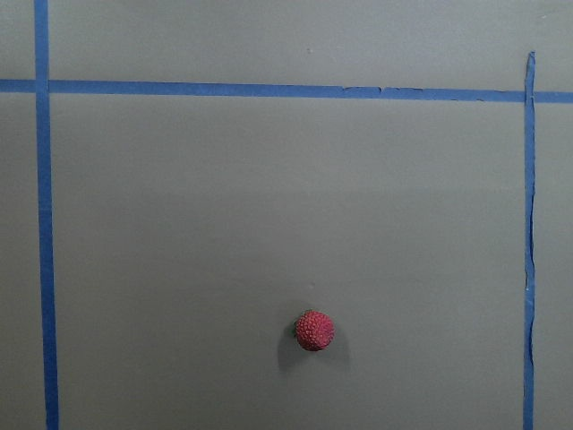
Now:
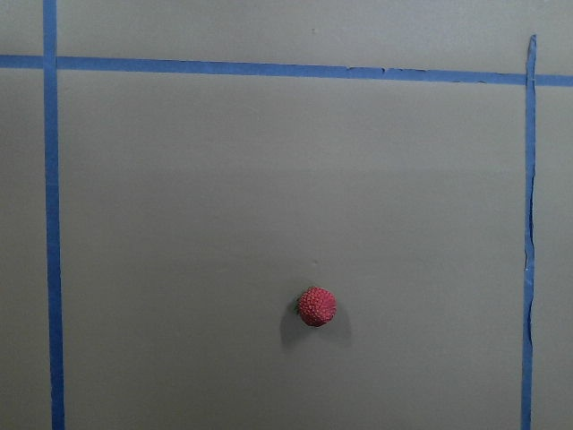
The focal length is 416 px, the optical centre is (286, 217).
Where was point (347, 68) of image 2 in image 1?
[343, 88]
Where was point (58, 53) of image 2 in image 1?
[50, 76]
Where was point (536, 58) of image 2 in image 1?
[535, 75]
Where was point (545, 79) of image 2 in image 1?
[544, 96]
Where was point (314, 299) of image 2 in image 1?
[311, 324]
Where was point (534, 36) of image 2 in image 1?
[532, 52]
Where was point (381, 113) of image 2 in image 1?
[378, 133]
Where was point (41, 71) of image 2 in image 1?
[33, 95]
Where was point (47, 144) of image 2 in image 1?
[39, 169]
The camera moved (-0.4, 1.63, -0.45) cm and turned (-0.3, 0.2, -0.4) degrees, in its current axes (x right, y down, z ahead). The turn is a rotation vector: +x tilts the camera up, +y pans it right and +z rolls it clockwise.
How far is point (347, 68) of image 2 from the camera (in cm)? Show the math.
In image 1: (343, 88)
Lens distortion: small
Without the rotation = (343, 88) rotated by (0.3, -0.2, 0.4) degrees = (343, 86)
Parallax in y = 86 − 68 = 18 px
Pixels from centre = 86 − 217 = -131 px
Depth = (focal length × move down − pixels from centre × move ahead) / parallax = (416 × 1.63 − (-131) × (-0.45)) / 18 = (678.08 − 58.95) / 18 = 619.13 / 18 = 34.4 cm
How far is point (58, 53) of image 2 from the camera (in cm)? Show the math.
In image 1: (50, 76)
Lens distortion: small
Without the rotation = (50, 76) rotated by (0.3, -0.2, 0.4) degrees = (49, 72)
Parallax in y = 72 − 53 = 19 px
Pixels from centre = 72 − 217 = -145 px
Depth = (focal length × move down − pixels from centre × move ahead) / parallax = (416 × 1.63 − (-145) × (-0.45)) / 19 = (678.08 − 65.25) / 19 = 612.83 / 19 = 32.3 cm
